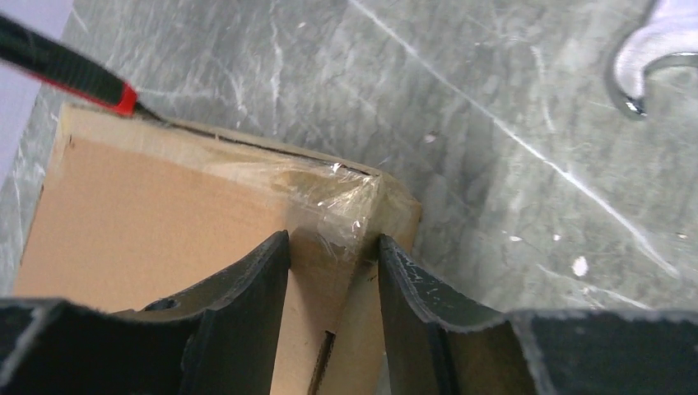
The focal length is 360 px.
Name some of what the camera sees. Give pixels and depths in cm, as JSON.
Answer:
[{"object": "red-black cutter", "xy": [74, 75], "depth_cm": 14.9}]

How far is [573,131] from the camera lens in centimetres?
16.5

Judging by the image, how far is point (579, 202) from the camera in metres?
0.159

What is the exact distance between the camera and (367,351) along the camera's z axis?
165 mm

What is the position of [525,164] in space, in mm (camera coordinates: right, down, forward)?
(86, -17, 172)

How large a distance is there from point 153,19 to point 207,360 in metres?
0.377

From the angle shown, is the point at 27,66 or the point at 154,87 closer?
the point at 27,66

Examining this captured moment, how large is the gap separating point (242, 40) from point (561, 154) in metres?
0.238

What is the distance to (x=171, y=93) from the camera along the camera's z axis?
307 millimetres

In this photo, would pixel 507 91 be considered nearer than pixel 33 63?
No

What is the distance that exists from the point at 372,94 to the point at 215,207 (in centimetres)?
11.3

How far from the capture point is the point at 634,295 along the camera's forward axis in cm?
14.6

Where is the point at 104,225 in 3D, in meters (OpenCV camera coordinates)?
(-0.151, 0.016, 0.217)

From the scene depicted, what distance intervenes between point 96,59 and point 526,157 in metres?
0.430

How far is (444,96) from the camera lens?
19.6 centimetres

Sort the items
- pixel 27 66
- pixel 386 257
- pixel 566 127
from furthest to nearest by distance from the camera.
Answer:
1. pixel 566 127
2. pixel 27 66
3. pixel 386 257

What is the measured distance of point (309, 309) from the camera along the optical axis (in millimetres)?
142

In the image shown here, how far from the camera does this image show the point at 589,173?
0.159m
